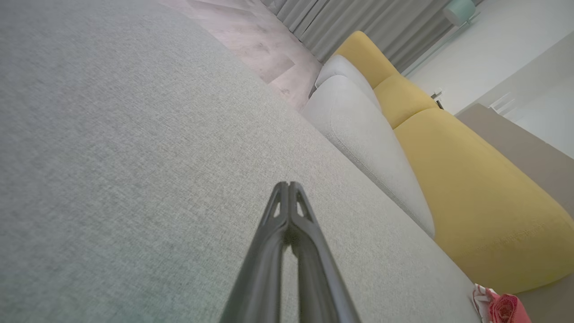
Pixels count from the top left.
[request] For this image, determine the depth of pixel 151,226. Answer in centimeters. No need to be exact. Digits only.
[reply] 13
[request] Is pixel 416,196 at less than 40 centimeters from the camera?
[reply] No
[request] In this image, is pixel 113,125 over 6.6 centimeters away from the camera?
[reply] Yes
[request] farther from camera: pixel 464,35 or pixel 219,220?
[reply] pixel 464,35
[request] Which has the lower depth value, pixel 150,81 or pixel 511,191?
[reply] pixel 150,81
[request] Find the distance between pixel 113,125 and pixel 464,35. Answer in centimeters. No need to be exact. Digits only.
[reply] 351
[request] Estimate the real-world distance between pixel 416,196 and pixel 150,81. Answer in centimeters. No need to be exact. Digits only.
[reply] 81
